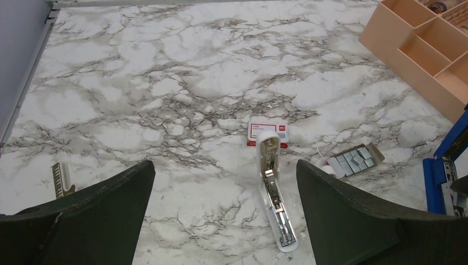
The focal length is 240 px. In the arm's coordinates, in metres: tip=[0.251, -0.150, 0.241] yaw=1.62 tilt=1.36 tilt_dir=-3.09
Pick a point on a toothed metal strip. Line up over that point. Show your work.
Toothed metal strip: pixel (58, 179)
Going straight down, the gripper lands at: (227, 221)
Error right in the picture ≈ -0.266 m
Error up in the picture ≈ 0.061 m
Picture right, in the arm's axes = (cos(yaw), sin(yaw)) = (cos(1.62), sin(1.62)) = (-0.049, 0.999)
Picture up, in the arm's axes = (-sin(yaw), cos(yaw)) = (-0.999, -0.049)
Move = error right × picture right + error up × picture up = -0.266 × (-0.049, 0.999) + 0.061 × (-0.999, -0.049) = (-0.048, -0.269) m
New position = tip + move = (0.251, -0.150) + (-0.048, -0.269) = (0.203, -0.419) m
Length of the move = √((-0.048)² + (-0.269)²) = 0.273 m
Lined up to begin with (within 0.02 m)? 0.273 ≥ 0.02, so no
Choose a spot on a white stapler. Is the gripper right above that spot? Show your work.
White stapler: pixel (274, 193)
Going straight down, the gripper lands at: (227, 221)
Error right in the picture ≈ 0.066 m
Error up in the picture ≈ 0.032 m
Picture right, in the arm's axes = (cos(yaw), sin(yaw)) = (cos(1.62), sin(1.62)) = (-0.049, 0.999)
Picture up, in the arm's axes = (-sin(yaw), cos(yaw)) = (-0.999, -0.049)
Move = error right × picture right + error up × picture up = 0.066 × (-0.049, 0.999) + 0.032 × (-0.999, -0.049) = (-0.035, 0.064) m
New position = tip + move = (0.251, -0.150) + (-0.035, 0.064) = (0.216, -0.086) m
Length of the move = √((-0.035)² + 0.064²) = 0.073 m
Lined up (within 0.02 m)? 0.073 ≥ 0.02, so no
